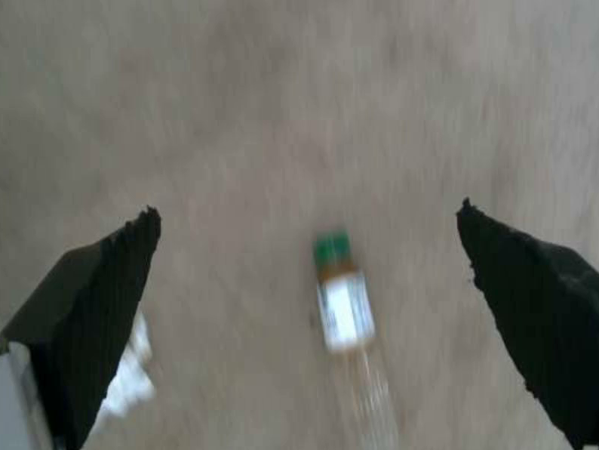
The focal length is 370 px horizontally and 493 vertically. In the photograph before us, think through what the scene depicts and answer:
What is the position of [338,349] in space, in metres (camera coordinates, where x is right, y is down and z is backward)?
(0.046, 0.113, -0.447)

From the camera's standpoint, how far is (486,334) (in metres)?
0.48

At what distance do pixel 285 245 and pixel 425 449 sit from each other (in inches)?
9.73

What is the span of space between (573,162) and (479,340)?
0.807 ft

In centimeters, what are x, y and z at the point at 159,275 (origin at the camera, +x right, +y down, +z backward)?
(-16.7, 4.5, -42.9)

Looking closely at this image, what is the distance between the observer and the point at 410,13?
542 millimetres

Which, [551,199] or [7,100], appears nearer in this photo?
[7,100]

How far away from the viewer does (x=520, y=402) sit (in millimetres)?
469

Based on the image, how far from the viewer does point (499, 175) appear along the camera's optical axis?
1.698 feet

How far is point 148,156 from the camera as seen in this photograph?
0.45 metres

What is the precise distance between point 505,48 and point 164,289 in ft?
1.78

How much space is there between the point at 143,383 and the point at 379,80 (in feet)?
1.37

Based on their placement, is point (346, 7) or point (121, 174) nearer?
point (121, 174)

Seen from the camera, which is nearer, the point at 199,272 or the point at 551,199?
the point at 199,272

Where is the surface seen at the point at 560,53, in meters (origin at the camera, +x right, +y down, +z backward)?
(0.390, -0.193, -0.567)

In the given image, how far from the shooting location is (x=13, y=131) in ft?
1.41

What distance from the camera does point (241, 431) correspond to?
416 millimetres

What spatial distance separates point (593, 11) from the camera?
0.59 meters

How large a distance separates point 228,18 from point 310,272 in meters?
0.28

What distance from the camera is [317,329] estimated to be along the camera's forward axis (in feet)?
1.47

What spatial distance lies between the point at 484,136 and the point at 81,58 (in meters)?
0.55
